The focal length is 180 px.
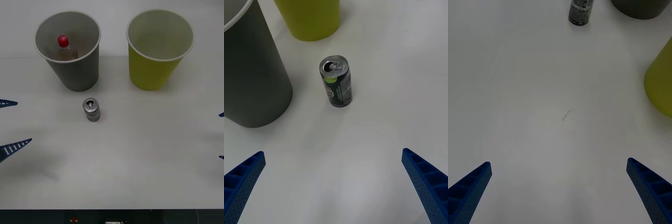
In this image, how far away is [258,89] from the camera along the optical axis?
30.7 cm

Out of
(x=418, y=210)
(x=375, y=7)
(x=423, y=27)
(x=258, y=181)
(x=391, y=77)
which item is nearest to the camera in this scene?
(x=418, y=210)

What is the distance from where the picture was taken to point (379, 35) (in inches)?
19.00

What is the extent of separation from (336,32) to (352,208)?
43.7 centimetres

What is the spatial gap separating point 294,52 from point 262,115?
22.0 centimetres

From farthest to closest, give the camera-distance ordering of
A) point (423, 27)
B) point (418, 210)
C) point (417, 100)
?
1. point (423, 27)
2. point (417, 100)
3. point (418, 210)

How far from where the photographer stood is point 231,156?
379mm

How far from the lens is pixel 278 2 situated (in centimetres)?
42.2

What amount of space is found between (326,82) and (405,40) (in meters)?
0.272

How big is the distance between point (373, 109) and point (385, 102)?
0.030m

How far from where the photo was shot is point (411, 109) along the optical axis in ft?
1.217

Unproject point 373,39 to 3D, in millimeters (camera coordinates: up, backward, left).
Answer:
(192, -478, -100)

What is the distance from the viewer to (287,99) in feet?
1.331

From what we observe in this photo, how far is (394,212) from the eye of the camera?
0.295 metres

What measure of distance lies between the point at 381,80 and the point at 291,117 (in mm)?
217

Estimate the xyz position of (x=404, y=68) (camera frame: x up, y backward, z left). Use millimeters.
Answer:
(100, -420, -160)

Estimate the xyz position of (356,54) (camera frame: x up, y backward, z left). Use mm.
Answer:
(146, -462, -53)

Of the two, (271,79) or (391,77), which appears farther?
(391,77)

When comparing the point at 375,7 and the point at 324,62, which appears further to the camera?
the point at 375,7

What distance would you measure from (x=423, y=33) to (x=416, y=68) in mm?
122

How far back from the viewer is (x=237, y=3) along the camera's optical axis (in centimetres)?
31.1

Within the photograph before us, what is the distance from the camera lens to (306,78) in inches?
17.64

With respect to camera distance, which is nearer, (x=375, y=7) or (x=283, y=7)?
(x=283, y=7)
